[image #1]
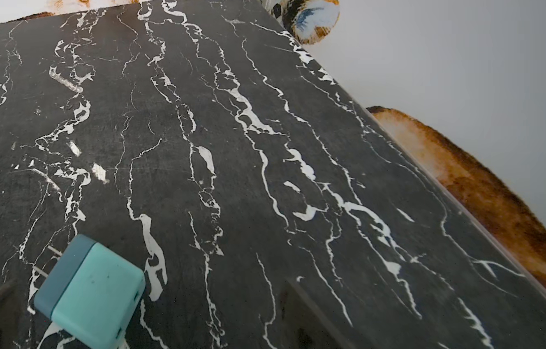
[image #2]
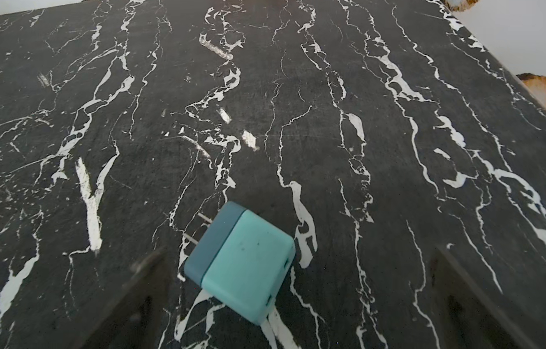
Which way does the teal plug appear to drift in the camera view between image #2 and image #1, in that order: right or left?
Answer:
Left
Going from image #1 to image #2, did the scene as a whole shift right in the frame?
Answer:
Yes
